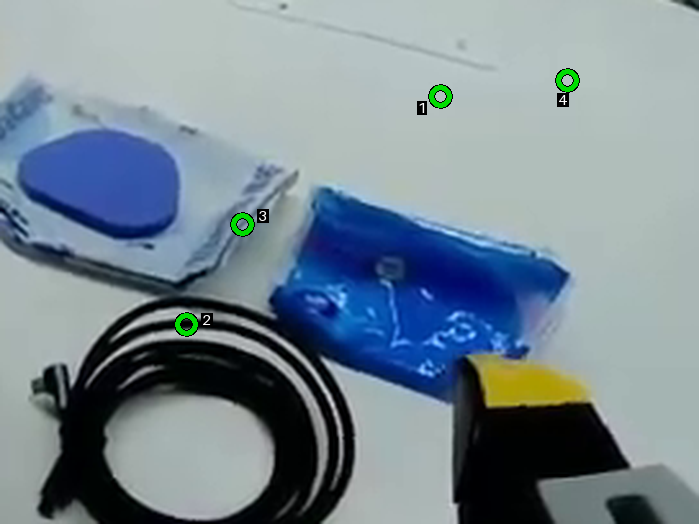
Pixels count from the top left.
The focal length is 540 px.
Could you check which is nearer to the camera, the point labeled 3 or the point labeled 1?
the point labeled 3
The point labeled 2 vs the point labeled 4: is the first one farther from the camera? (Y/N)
N
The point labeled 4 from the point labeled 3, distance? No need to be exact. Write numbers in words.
three hundred ninety-six millimetres
